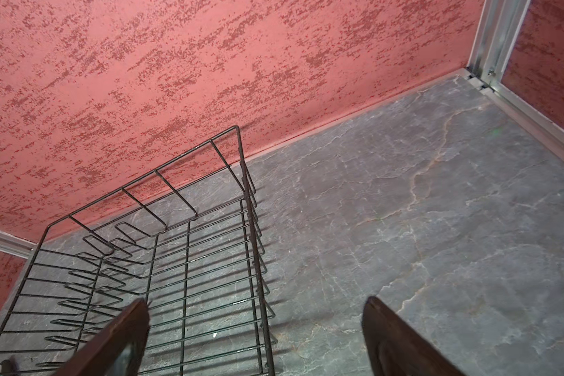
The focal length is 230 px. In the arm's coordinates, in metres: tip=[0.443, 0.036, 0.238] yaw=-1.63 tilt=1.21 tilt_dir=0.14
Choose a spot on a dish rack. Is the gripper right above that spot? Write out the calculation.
Dish rack: pixel (179, 251)
Where the gripper would land: (344, 354)
Gap right in the image ~ -0.241 m
Gap up in the image ~ 0.150 m
Image right, in the arm's axes = (cos(yaw), sin(yaw)) = (cos(-1.63), sin(-1.63)) = (-0.059, -0.998)
Image up, in the arm's axes = (-sin(yaw), cos(yaw)) = (0.998, -0.059)
Move = gap right * image right + gap up * image up = -0.241 * (-0.059, -0.998) + 0.150 * (0.998, -0.059) = (0.164, 0.232) m
New position = tip + move = (0.443, 0.036) + (0.164, 0.232) = (0.607, 0.268) m
Distance to move = sqrt(0.164**2 + 0.232**2) = 0.284 m
Lined up (within 0.02 m)? 0.284 >= 0.02, so no
